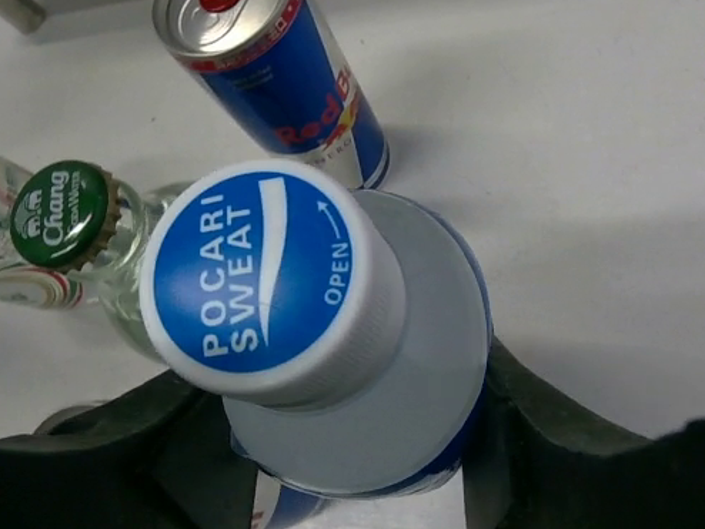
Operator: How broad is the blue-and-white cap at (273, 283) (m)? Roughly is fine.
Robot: About 0.04m, judging by the image.
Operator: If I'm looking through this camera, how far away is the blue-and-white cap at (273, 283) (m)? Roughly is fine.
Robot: It's about 0.07m away.
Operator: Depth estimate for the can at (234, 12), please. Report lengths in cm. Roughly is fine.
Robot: Approximately 18cm.
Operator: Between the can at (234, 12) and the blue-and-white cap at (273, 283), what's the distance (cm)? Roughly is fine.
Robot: It comes to 14cm.
